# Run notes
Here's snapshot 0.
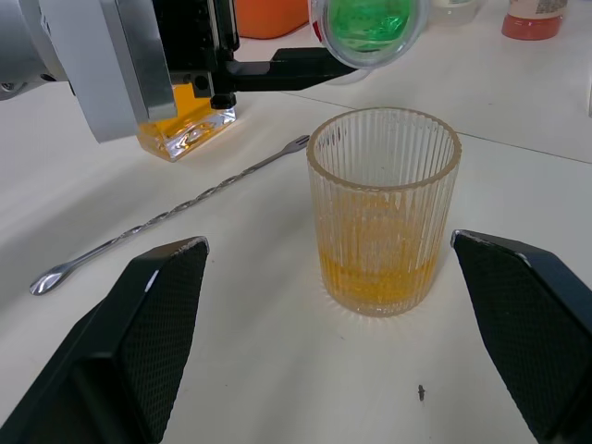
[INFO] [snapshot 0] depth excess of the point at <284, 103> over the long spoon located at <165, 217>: 0.122 m
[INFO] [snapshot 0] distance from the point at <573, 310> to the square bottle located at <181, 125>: 0.332 m
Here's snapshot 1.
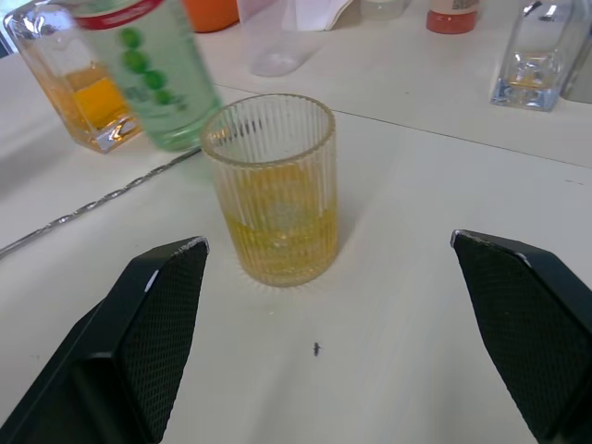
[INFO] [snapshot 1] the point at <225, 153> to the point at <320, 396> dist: 0.136 m
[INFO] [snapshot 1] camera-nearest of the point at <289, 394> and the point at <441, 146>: The point at <289, 394>
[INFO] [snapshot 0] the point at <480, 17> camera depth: 0.519 m
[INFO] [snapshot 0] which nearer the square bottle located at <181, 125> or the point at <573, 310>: The point at <573, 310>
